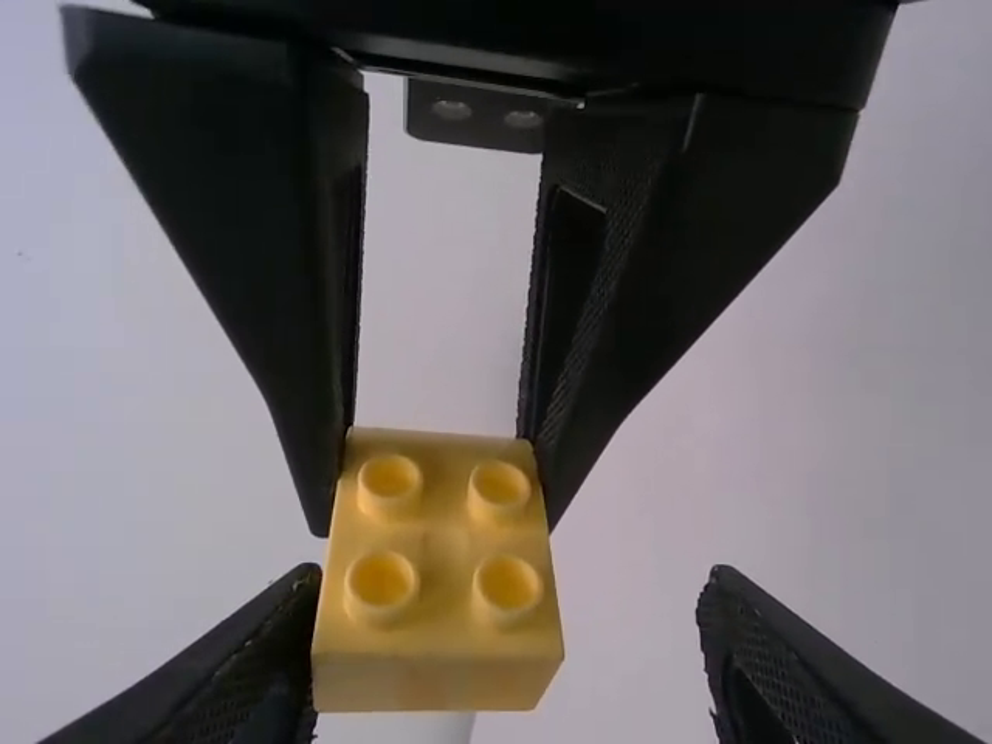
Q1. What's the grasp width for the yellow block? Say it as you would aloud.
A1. three centimetres

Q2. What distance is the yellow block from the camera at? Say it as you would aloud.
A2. eight centimetres

